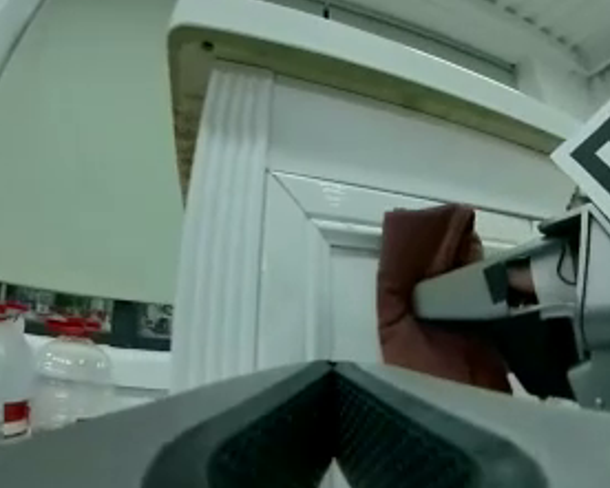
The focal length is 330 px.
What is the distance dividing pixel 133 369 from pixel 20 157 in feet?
3.481

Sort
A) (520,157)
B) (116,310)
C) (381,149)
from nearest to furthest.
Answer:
(381,149), (520,157), (116,310)

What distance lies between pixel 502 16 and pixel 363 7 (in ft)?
3.777

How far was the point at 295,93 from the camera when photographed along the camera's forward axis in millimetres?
257

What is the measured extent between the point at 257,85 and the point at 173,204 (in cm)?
124.9

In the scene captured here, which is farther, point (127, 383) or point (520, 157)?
point (127, 383)

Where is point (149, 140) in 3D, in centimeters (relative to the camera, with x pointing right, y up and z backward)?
(-71.5, 45.7, -139.7)

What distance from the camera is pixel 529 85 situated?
215.8cm

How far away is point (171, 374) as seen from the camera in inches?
7.53

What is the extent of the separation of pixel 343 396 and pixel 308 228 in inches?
5.69

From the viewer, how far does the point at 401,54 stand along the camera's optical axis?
265 mm

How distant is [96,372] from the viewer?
860mm

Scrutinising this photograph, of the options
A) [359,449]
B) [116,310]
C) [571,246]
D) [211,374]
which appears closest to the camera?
[359,449]

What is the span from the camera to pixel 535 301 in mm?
145

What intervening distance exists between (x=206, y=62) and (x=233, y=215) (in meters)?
0.135

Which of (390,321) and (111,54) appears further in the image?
(111,54)

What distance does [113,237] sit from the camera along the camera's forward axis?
4.212ft

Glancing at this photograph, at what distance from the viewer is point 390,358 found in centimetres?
20.5

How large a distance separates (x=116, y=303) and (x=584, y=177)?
1.453 meters

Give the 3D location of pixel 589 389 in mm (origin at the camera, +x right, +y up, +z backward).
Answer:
(127, -71, -119)

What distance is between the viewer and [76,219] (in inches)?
49.10

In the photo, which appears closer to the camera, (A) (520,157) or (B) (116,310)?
(A) (520,157)

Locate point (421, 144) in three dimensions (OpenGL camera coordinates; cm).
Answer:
(10.8, 9.2, -28.9)
